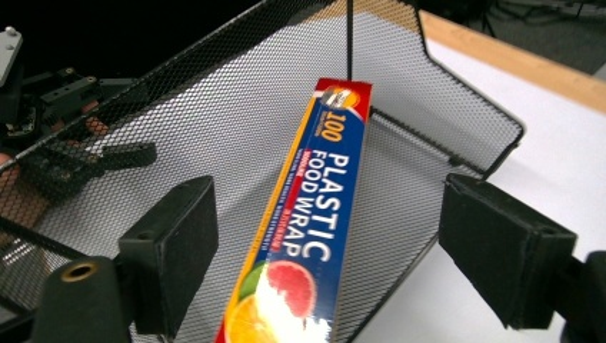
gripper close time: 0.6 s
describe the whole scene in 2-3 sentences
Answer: A black wire mesh tray sits on a white surface with a wood-coloured edge, and a blue, red and yellow carton of plastic food wrap with fruit pictures lies in it. Two dark gripper fingers come in from the left and right. The background is mostly dark, with some blurry dark equipment at the left.
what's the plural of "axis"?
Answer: axes
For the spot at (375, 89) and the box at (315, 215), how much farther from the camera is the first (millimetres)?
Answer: The spot at (375, 89) sits 134 millimetres further back.
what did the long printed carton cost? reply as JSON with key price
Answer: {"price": null, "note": "can't tell from the photo"}
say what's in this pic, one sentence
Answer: A box of plastic food wrap lies in a black mesh tray, with black gripper fingers on either side of the view.
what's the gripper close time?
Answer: 0.6 s
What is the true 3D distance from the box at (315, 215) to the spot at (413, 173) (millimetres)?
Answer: The distance is about 157 millimetres.
